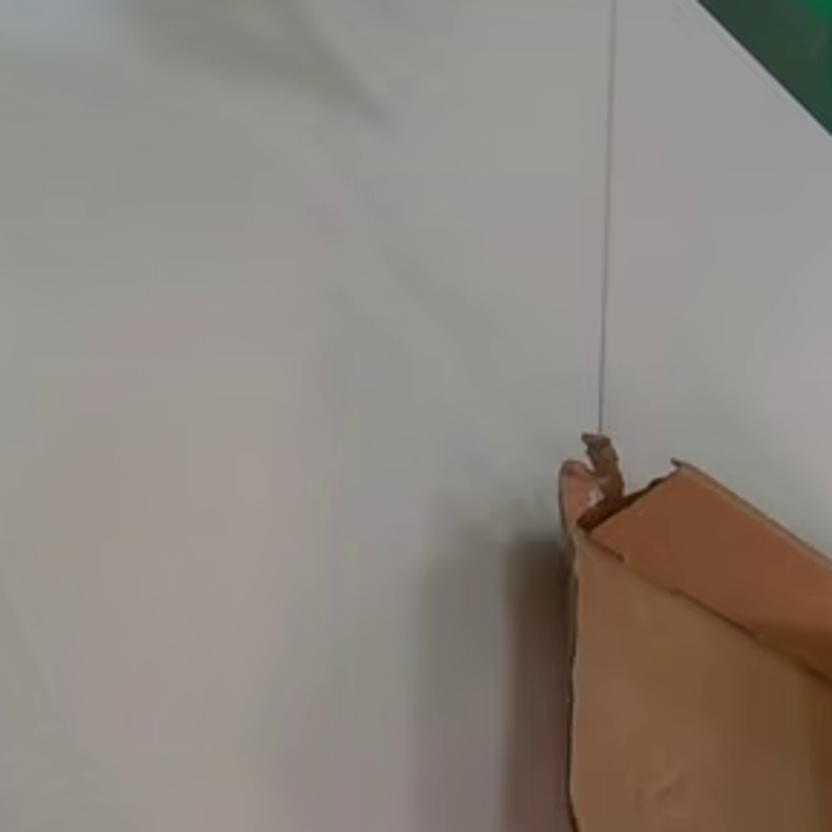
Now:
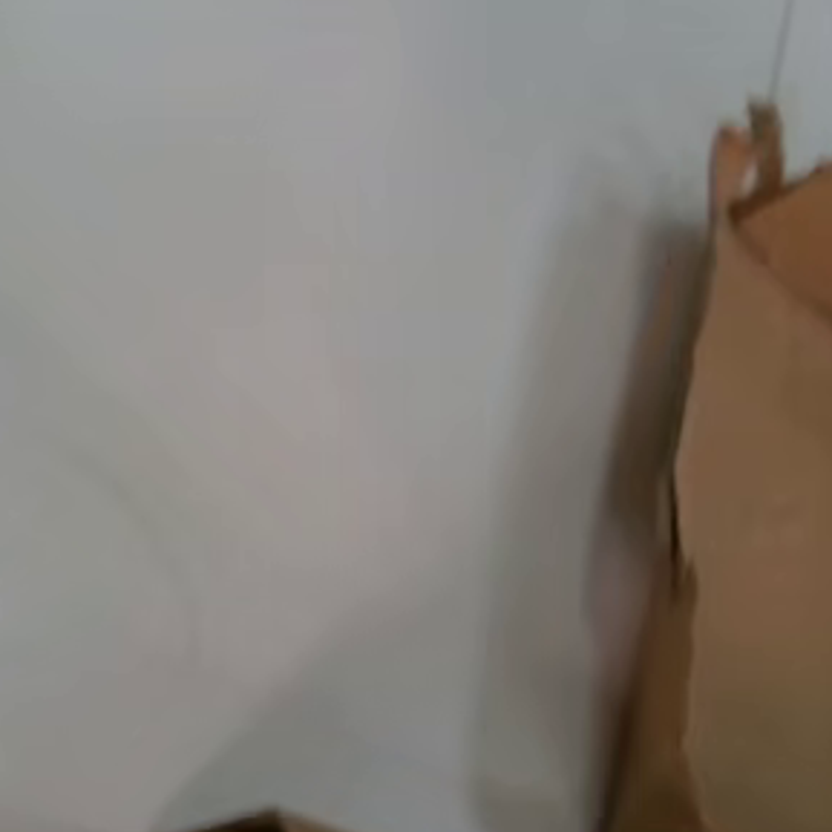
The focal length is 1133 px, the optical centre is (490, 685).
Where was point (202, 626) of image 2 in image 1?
out of view
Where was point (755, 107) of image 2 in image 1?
[590, 442]
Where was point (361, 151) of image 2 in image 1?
[240, 536]
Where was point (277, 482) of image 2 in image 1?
out of view
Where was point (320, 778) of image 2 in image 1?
out of view
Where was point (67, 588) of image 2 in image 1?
out of view
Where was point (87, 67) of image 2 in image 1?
out of view
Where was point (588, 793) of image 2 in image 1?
out of view
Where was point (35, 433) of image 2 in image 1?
out of view
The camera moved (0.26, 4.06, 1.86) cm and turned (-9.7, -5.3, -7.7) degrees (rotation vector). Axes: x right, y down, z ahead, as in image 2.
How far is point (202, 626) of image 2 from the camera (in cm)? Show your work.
Same point in image 1: out of view, so can't triangulate
Estimated depth: about 26.8 cm
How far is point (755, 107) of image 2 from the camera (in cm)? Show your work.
Same point in image 1: (590, 442)
Lens distortion: small
Without the rotation = (590, 442) rotated by (9.7, 5.3, 7.7) degrees = (752, 251)
Shift in y = 251 - 107 = 144 px
Pixels from centre = 251 - 685 = -434 px
Depth = (focal length * move down - pixels from centre * move ahead) / shift = (1133 * 4.06 - (-434) * 1.86) / 144 = (4599.98 - (-807.24)) / 144 = 5407.22 / 144 = 37.6 cm
